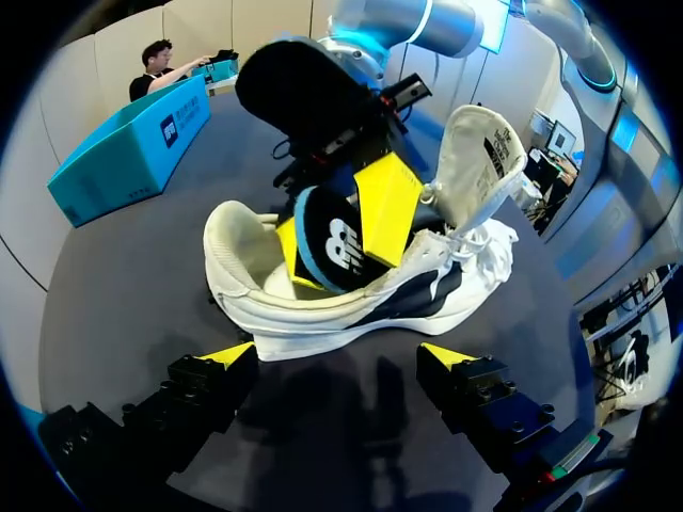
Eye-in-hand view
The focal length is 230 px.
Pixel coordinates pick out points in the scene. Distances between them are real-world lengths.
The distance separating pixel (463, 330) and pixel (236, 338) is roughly 0.218 m.
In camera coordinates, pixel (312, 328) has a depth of 0.128 m.
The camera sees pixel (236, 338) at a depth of 0.176 m.
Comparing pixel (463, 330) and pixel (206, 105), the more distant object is pixel (206, 105).
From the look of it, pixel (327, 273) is 0.099 m from the camera.
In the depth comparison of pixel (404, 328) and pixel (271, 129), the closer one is pixel (404, 328).
